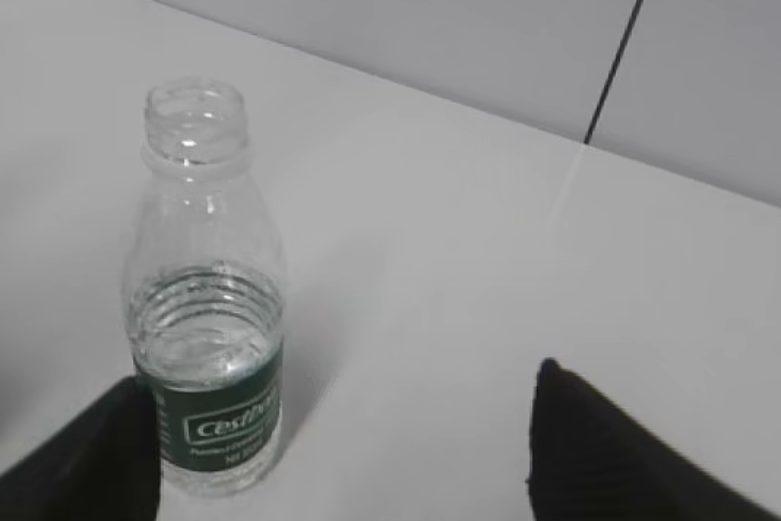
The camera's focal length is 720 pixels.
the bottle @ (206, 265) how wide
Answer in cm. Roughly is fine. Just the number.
5

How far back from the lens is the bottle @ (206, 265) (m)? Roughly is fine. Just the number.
0.23

